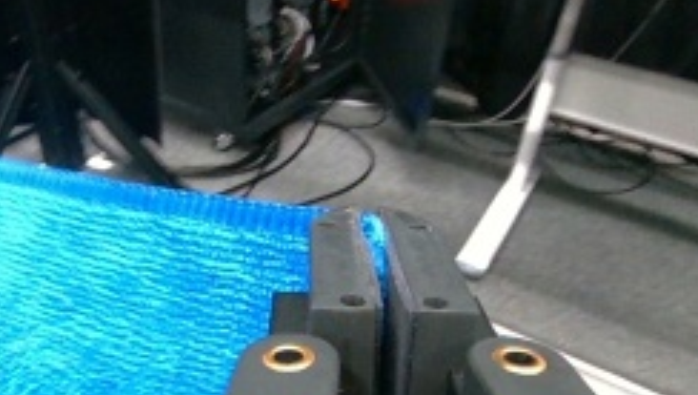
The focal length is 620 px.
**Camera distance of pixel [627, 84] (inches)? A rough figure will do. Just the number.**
55

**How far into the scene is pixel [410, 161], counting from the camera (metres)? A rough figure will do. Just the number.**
1.74

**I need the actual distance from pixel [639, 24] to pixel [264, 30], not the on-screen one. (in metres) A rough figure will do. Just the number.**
0.95

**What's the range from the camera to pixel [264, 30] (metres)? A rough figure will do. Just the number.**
1.67

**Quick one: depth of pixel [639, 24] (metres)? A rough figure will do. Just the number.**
1.62

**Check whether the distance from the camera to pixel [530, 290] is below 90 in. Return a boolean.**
true

